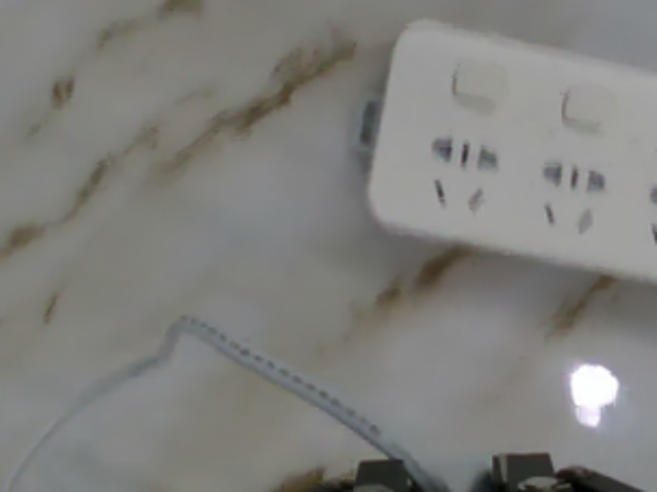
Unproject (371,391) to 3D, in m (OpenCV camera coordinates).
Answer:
(0.017, 0.057, 0.389)

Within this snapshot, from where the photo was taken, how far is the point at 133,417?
0.39m

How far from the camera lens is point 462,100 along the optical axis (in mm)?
357

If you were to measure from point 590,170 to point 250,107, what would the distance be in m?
0.13

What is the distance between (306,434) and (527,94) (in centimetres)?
15.7

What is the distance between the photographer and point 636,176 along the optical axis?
357 millimetres

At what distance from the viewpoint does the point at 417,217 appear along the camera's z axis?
35.9 cm

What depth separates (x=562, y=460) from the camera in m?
0.39

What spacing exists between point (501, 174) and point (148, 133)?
5.34 inches

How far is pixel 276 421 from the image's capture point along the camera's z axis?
0.39 meters

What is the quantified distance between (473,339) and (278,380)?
0.08m

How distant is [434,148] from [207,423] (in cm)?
13.8

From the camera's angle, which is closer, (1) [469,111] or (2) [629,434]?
(1) [469,111]

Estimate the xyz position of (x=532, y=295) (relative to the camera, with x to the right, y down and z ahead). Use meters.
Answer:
(0.081, 0.020, 0.387)

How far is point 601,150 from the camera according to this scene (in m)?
0.36

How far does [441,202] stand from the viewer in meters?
0.36

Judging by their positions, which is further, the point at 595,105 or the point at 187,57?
the point at 187,57

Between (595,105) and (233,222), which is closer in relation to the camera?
(595,105)

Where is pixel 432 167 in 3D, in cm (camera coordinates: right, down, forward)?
(3.8, -2.9, 35.8)

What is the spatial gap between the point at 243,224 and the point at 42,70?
0.09 meters

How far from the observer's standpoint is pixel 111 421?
15.33 inches
